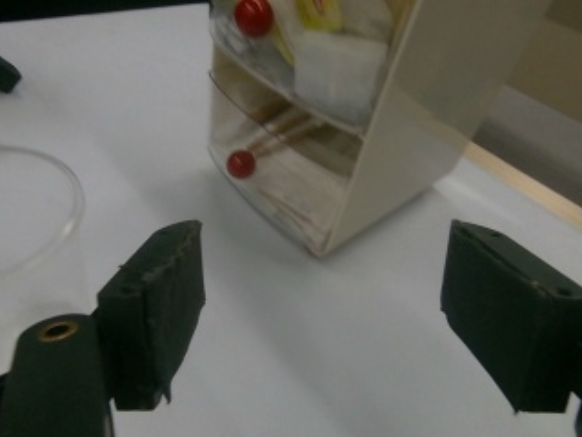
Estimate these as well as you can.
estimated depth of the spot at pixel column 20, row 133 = 30 centimeters
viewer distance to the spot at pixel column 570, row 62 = 128 centimeters
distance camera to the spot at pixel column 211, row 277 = 24 centimeters
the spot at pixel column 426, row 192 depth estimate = 32 centimeters
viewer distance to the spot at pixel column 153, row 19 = 49 centimeters
